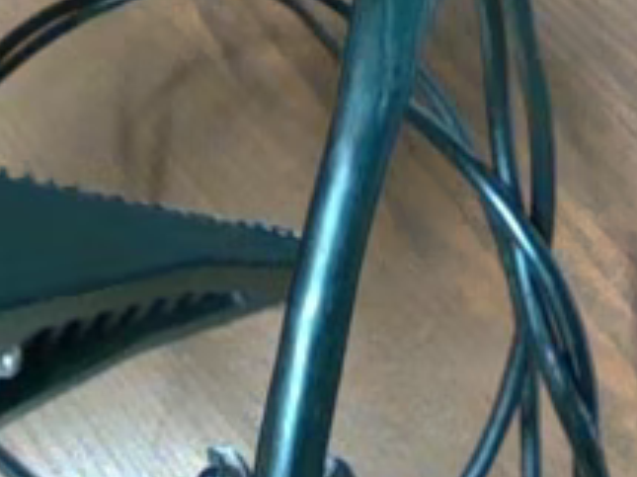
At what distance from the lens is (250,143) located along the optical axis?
0.353m

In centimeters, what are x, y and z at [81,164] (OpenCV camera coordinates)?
(-8.9, -2.8, 35.4)

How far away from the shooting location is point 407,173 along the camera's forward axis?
0.346 metres

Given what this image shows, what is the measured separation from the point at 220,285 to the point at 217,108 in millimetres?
211

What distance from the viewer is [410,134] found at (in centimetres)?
35.1

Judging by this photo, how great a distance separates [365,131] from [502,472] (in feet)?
0.801

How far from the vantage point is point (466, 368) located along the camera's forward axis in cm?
32.5

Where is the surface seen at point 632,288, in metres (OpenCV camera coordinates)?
(0.105, 0.017, 0.330)

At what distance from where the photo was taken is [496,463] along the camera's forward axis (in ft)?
1.031

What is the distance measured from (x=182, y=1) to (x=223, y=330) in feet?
0.436

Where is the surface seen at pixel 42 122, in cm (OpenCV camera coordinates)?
(-10.5, -4.4, 36.0)

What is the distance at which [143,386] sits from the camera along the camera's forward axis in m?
0.328

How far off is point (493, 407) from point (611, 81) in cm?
12.7

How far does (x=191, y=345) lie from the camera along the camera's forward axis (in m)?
0.332

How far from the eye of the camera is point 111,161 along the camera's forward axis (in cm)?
35.4

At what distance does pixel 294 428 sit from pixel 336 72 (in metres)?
0.286

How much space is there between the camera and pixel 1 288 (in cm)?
12.3
